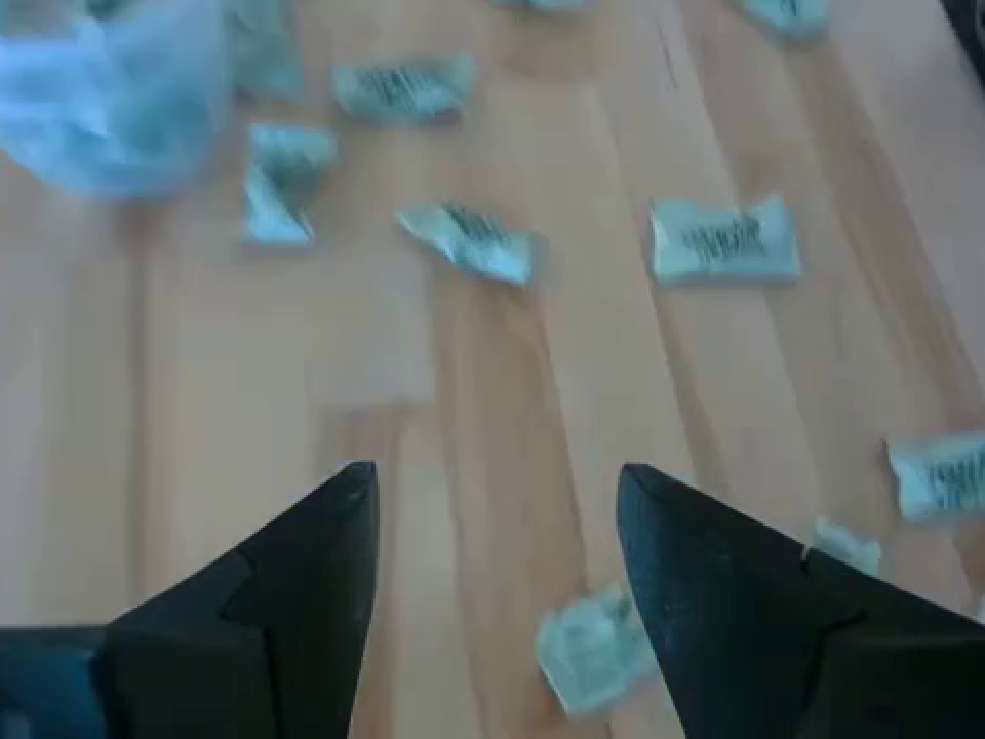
**Which way does the green packet at 975,473 slide in the picture if it's pulled toward the small packet at 715,245, right or left?
A. right
B. left**
B

**If this photo were turned upside down, would the small packet at 715,245 show up to the right or left of the green packet at 975,473?
A. right
B. left**
A

